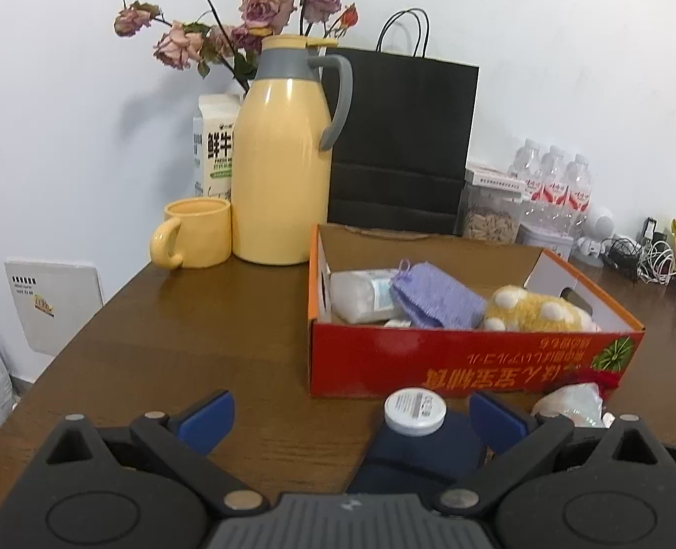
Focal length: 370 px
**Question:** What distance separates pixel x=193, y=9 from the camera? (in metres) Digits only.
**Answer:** 0.563

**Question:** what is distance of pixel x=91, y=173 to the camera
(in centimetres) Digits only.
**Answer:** 70.6

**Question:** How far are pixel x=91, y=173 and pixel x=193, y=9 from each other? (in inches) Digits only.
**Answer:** 17.1

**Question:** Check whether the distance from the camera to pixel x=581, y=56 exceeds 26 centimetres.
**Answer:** yes

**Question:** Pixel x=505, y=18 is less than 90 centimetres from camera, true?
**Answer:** yes

